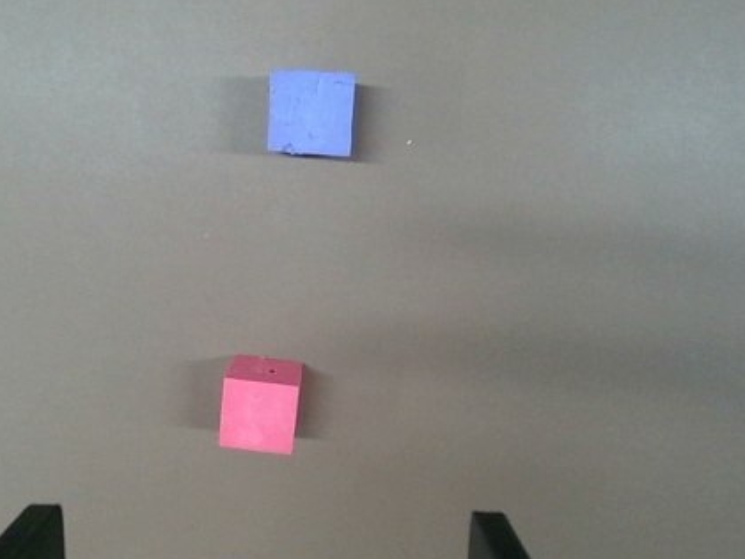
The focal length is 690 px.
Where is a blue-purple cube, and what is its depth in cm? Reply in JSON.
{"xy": [311, 103], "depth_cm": 49.6}
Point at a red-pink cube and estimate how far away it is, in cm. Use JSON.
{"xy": [259, 387], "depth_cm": 54.4}
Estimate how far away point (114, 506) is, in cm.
63.3
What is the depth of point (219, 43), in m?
0.546
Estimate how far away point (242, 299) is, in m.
0.589
